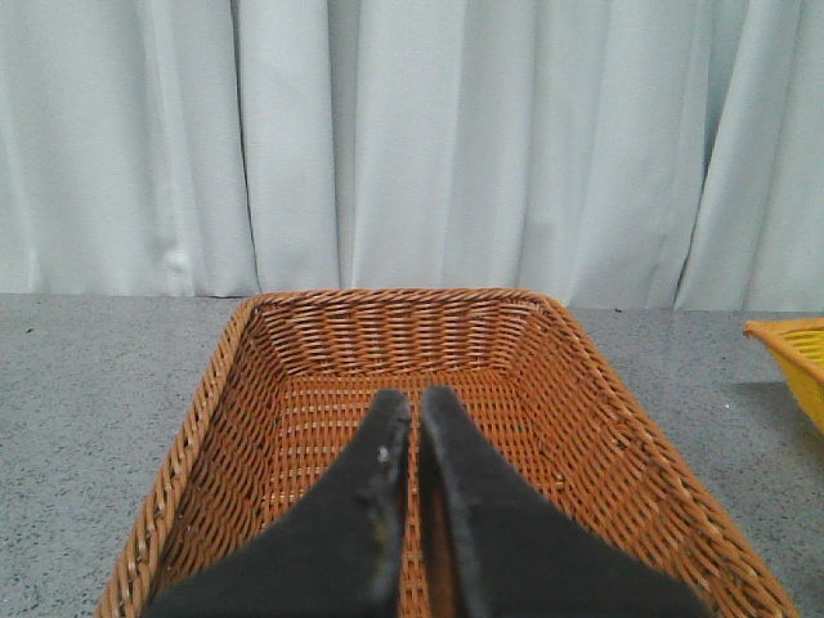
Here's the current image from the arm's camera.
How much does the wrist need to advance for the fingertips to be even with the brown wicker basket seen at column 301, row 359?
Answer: The approach-axis offset between the TCP and the brown wicker basket seen at column 301, row 359 is 33.2 centimetres.
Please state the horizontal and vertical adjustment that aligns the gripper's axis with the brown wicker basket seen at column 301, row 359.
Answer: To line the gripper up with the brown wicker basket seen at column 301, row 359 in its own frame, it should move 7.9 centimetres left and 15.0 centimetres down.
